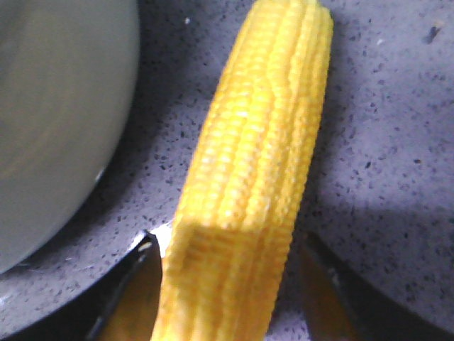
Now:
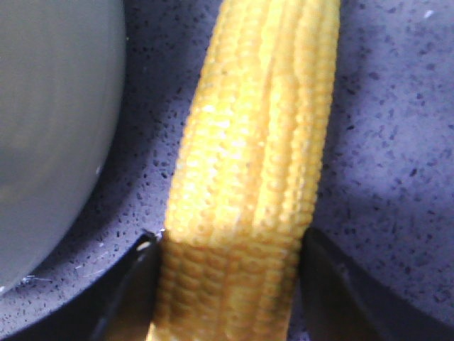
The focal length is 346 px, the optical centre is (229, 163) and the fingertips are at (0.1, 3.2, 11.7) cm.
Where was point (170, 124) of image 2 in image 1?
[170, 124]
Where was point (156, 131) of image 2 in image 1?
[158, 129]
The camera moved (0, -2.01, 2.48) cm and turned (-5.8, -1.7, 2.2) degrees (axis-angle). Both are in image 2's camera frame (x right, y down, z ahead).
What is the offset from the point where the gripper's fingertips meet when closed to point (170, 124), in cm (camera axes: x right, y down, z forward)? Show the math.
In image 1: (170, 124)
Lens distortion: small
Without the rotation = (170, 124) rotated by (5.8, 1.7, -2.2) degrees = (177, 90)
Parallax in y = 90 - 124 = -34 px
Pixels from centre = 90 - 163 = -73 px
Depth = (focal length * move down - pixels from centre * move ahead) / parallax = (346 * (-2.01) - (-73) * 2.48) / (-34) = (-695.46 - (-181.04)) / (-34) = -514.42 / (-34) = 15.1 cm
Right of the camera = (x - centre x) * depth / focal length = (170 - 229) * 15.1 / 346 = -2.6 cm
Down from the camera = (y - centre y) * depth / focal length = (124 - 163) * 15.1 / 346 = -1.7 cm
From the fingertips = (right, down, depth) - fingertips = (-2.6, -1.7, 15.1) - (0.1, 3.2, 11.7) = (-2.7, -4.9, 3.4) cm
Between the fingers? no
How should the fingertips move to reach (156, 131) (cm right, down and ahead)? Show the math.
In image 1: (158, 129)
Lens distortion: small
Without the rotation = (158, 129) rotated by (5.8, 1.7, -2.2) degrees = (166, 96)
Parallax in y = 96 - 131 = -35 px
Pixels from centre = 96 - 163 = -67 px
Depth = (focal length * move down - pixels from centre * move ahead) / parallax = (346 * (-2.01) - (-67) * 2.48) / (-35) = (-695.46 - (-166.16)) / (-35) = -529.3 / (-35) = 15.1 cm
Right of the camera = (x - centre x) * depth / focal length = (156 - 229) * 15.1 / 346 = -3.2 cm
Down from the camera = (y - centre y) * depth / focal length = (131 - 163) * 15.1 / 346 = -1.4 cm
From the fingertips = (right, down, depth) - fingertips = (-3.2, -1.4, 15.1) - (0.1, 3.2, 11.7) = (-3.3, -4.6, 3.4) cm
Between the fingers? no
